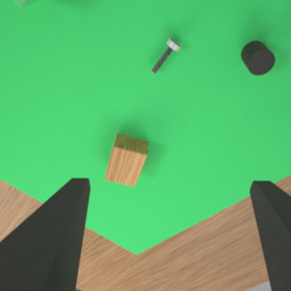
When you look at this picture and think about how far things are from the camera, which would you say is nearer, the bolt near (167, 53) or the block near (126, 160)?

the bolt

What's the depth of the cylinder near (258, 58) in this frame?

24.3 centimeters

Is the surface at (17, 95) out past 20 centimeters from the camera? (yes/no)

yes

Tell me which of the surface at (184, 41) and the surface at (91, 144) is more distant from the lens.

the surface at (91, 144)

Which is the more faraway one, the surface at (185, 128) or the surface at (148, 18)?

the surface at (185, 128)

What distance is the surface at (179, 52) from the camera at?

27.1 centimeters

